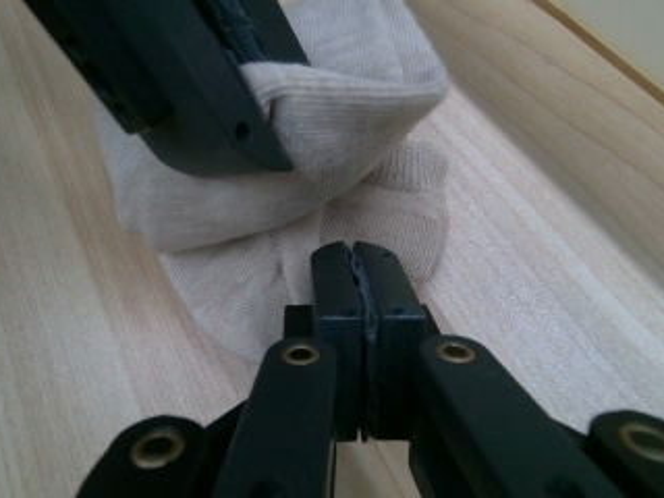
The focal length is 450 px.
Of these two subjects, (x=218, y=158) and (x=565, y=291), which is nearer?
(x=218, y=158)

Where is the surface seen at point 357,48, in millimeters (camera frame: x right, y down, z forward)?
(5, -38, 86)

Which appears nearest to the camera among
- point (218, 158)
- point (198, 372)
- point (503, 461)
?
point (503, 461)

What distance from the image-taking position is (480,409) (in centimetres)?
5.0

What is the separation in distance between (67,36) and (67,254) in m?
0.084

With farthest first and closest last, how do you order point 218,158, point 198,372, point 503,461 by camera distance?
point 198,372
point 218,158
point 503,461

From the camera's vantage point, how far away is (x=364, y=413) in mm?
70

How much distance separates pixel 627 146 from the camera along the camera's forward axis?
0.130 m

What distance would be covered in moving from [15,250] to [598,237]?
0.534ft

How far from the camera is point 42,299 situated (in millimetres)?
121

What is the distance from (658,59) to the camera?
0.127 metres

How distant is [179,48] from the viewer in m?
0.060

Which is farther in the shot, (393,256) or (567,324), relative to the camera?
(567,324)

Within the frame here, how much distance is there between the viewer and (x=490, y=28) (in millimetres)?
149

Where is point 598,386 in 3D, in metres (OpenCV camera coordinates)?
(0.061, 0.032, 0.106)

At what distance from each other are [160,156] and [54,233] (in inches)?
2.98

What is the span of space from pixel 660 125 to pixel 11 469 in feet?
0.637

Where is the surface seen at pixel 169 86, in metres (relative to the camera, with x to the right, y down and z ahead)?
(-0.024, -0.024, 0.064)

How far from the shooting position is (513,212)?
0.124 m

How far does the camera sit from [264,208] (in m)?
0.094
